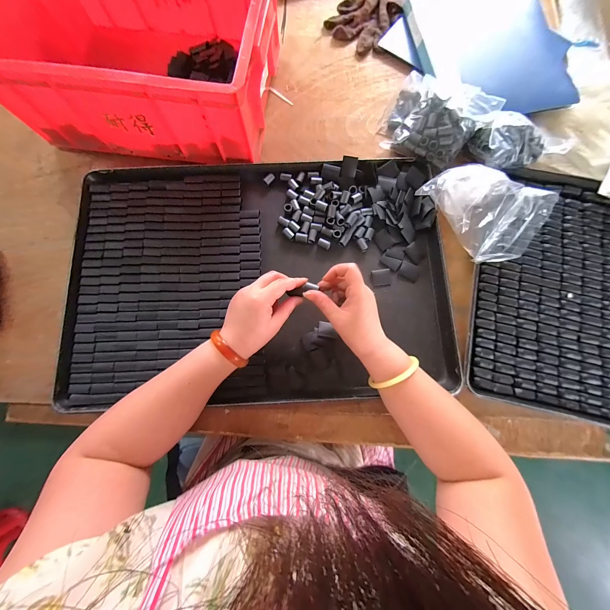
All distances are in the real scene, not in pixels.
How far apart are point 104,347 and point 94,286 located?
0.100 m

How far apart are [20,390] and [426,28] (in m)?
0.951

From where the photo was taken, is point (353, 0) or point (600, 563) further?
point (600, 563)

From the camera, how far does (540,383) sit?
38.9 centimetres

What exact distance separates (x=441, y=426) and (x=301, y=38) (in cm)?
75.9

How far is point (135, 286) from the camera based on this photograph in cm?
40.9

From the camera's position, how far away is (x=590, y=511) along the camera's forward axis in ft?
3.504

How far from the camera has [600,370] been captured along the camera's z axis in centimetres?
38.8

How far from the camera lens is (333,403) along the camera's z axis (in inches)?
15.54

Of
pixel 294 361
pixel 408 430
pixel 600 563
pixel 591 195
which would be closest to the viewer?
pixel 408 430

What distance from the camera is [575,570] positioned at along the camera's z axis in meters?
1.066

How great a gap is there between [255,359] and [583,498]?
158.7 cm

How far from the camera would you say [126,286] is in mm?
409

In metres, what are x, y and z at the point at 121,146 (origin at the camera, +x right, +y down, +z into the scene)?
(-0.328, -0.283, 0.461)

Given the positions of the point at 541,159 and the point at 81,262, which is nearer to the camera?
the point at 81,262

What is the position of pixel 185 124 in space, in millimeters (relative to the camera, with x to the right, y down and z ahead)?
(-185, -280, 399)

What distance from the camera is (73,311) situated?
40.0cm

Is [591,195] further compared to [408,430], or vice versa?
[591,195]

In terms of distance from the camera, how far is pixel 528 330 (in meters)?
0.400

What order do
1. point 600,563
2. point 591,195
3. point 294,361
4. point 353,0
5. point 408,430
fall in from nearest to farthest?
point 408,430 → point 294,361 → point 591,195 → point 353,0 → point 600,563

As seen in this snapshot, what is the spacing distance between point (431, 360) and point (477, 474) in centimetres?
15.4

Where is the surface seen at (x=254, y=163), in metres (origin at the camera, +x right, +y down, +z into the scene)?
(-0.088, -0.245, 0.448)

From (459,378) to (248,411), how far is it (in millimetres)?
322
